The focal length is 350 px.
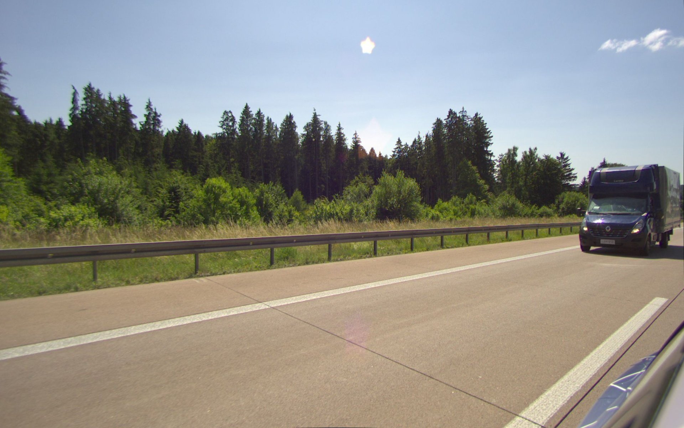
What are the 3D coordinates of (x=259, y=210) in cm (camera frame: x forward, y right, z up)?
(3635, -802, -6)

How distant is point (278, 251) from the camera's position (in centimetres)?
1045

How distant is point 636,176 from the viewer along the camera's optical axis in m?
13.1

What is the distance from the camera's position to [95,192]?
2401 centimetres

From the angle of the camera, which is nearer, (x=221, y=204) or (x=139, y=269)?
(x=139, y=269)

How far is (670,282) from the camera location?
7464 millimetres

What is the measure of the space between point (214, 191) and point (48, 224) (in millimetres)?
11541

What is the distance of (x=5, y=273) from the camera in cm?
741

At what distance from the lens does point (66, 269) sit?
825 cm

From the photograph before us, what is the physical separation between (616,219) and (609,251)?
122 centimetres

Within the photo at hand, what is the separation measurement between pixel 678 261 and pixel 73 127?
323 feet

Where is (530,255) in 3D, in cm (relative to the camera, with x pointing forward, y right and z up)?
(1182, 645, -145)

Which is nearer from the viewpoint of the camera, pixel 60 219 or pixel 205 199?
pixel 60 219

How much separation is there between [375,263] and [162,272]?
17.4 feet

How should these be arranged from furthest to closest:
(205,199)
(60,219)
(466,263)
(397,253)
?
(205,199)
(60,219)
(397,253)
(466,263)

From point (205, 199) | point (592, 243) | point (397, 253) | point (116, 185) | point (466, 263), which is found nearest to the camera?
point (466, 263)

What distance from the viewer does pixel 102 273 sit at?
24.1ft

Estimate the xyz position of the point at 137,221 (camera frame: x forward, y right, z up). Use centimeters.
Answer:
(2666, -1505, -81)

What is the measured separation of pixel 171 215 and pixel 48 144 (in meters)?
71.2

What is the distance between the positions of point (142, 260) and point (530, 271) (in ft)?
31.5

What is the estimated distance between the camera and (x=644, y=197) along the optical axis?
1297 cm

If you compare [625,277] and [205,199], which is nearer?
[625,277]

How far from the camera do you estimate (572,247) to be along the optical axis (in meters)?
14.2
